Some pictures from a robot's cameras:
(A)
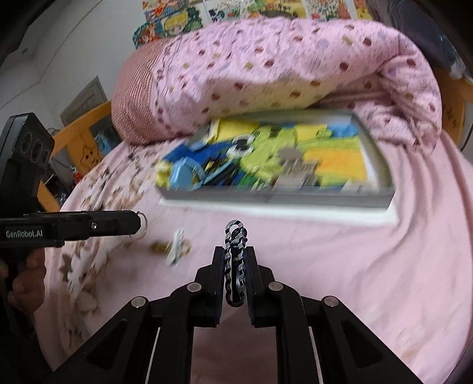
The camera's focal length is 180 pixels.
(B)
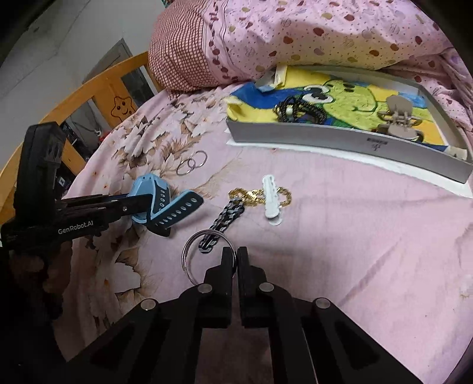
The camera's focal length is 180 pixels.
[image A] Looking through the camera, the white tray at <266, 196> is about 21.6 cm away.
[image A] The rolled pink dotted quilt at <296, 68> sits 22.9 cm from the camera.
